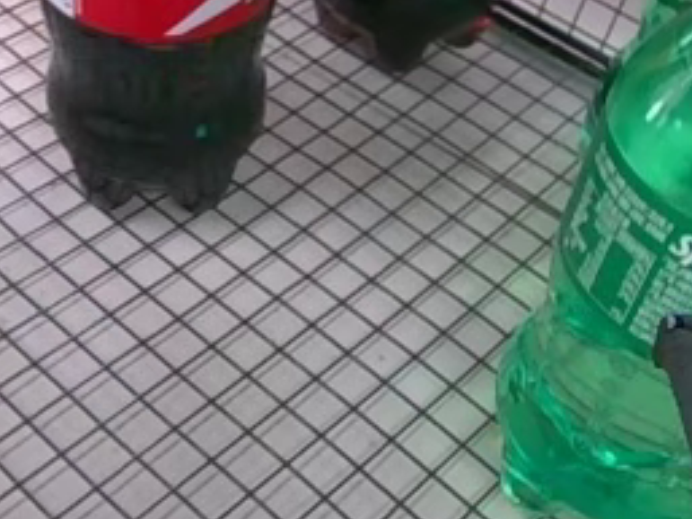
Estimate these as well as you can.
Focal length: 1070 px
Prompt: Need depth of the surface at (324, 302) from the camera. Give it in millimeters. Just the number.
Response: 288

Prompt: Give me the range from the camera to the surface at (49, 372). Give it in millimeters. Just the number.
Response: 258

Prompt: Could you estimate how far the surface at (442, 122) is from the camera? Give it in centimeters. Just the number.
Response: 34.5

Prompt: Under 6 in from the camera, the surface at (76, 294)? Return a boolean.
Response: false

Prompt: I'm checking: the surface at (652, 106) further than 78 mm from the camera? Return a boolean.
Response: true

